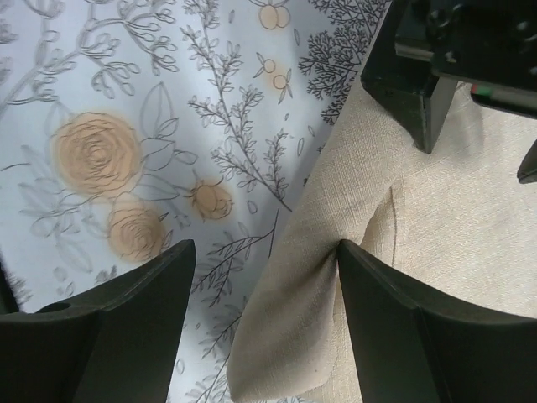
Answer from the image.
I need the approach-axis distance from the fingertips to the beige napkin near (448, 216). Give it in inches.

To be level with the beige napkin, the gripper must still advance 1.3 inches.

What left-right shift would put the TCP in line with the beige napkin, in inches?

The lateral shift required before the jaws line up with the beige napkin is 4.0 inches to the right.

